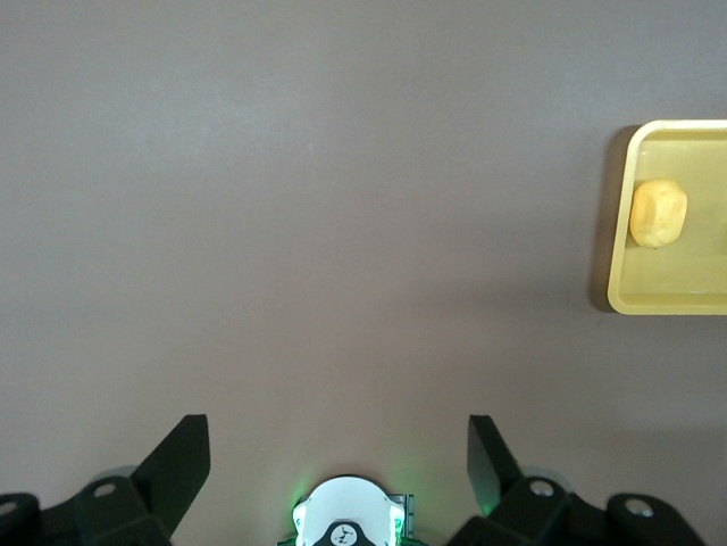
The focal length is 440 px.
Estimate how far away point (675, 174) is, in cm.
59.0
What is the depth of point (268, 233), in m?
0.624
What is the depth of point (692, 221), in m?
0.604
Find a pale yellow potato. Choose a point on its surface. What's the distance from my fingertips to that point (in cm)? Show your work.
Where the fingertips would meet: at (339, 444), depth ~ 16.4 cm
Pale yellow potato: at (660, 199), depth ~ 56.6 cm
Ahead = object depth - fingertip depth = 56.6 - 16.4 = 40.2 cm
Right of the fingertips ~ 39.1 cm
Down from the fingertips ~ -16.4 cm
Total distance = sqrt(ahead**2 + right**2 + down**2) = sqrt(40.2**2 + 39.1**2 + (-16.4)**2) = 58.4 cm
